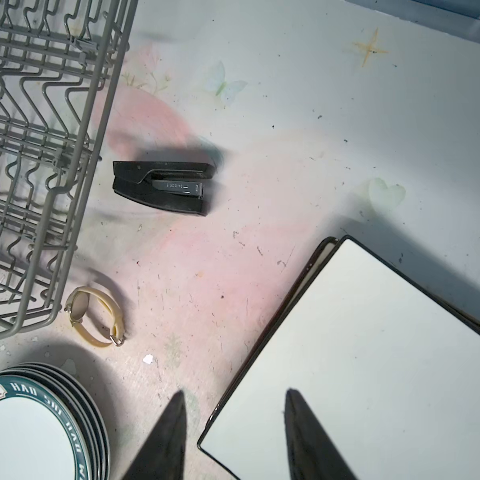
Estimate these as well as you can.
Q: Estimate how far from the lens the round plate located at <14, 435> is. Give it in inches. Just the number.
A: 11.7
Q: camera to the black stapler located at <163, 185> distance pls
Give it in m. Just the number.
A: 0.274
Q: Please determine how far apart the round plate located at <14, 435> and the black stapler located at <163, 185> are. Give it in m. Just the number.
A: 0.305
